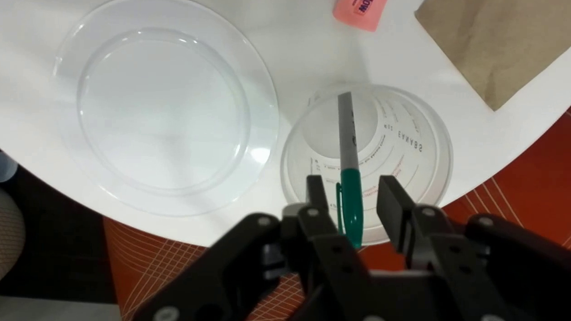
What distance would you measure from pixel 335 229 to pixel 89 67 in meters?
0.25

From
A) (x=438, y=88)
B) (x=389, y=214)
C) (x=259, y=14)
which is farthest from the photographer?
(x=438, y=88)

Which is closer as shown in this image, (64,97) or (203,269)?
(203,269)

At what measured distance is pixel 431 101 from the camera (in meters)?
0.28

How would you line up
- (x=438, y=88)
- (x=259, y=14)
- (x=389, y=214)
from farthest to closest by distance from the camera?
(x=438, y=88)
(x=259, y=14)
(x=389, y=214)

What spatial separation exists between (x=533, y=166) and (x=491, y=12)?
0.46m

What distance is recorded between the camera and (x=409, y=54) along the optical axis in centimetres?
27.2

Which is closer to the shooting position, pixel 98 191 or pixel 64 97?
pixel 64 97

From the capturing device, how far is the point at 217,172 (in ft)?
0.99

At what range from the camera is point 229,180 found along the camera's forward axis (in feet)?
1.00

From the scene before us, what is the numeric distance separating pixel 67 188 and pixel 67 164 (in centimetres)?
2.3

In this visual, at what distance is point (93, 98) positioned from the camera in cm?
27.6

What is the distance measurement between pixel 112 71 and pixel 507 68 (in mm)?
324

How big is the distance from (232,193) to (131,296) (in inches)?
20.62

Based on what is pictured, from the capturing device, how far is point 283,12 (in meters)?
0.26

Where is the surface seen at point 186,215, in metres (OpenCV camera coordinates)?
(-0.092, 0.052, 0.313)

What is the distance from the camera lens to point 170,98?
27.9 cm

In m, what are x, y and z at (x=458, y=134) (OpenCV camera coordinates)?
(0.154, -0.023, 0.296)

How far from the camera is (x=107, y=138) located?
285mm

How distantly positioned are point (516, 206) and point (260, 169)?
22.13 inches

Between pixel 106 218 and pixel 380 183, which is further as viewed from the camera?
pixel 106 218

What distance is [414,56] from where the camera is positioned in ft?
0.89

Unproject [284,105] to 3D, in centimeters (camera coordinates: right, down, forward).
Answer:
(-0.1, -4.7, 28.5)
